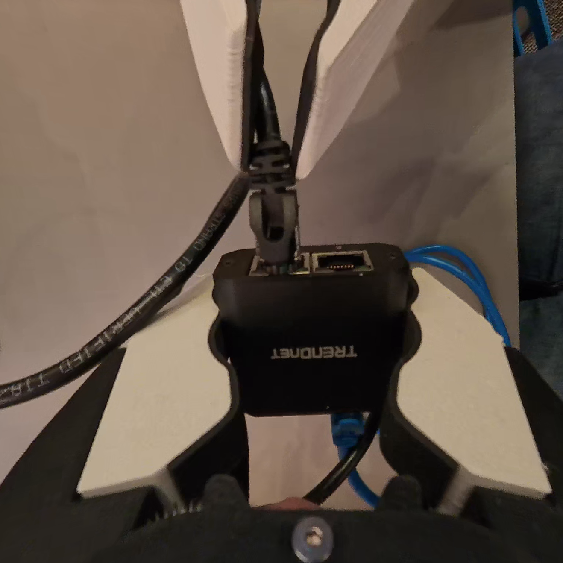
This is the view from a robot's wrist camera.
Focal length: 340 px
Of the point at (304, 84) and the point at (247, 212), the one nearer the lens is the point at (304, 84).
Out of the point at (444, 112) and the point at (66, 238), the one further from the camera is the point at (66, 238).
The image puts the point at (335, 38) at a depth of three inches.
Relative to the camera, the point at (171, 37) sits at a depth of eleven inches.
